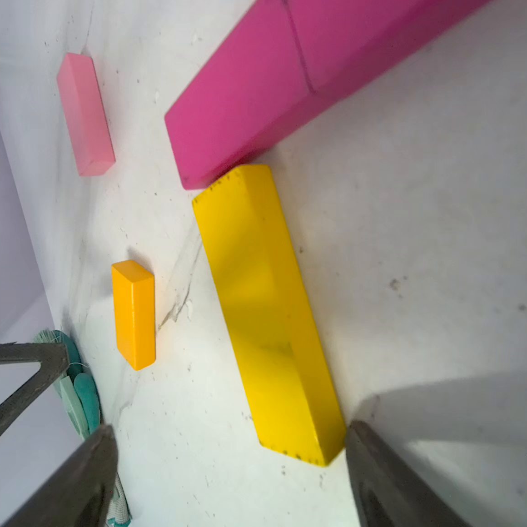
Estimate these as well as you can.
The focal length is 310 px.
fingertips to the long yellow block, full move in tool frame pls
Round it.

Right 1 centimeter, up 3 centimeters and forward 2 centimeters.

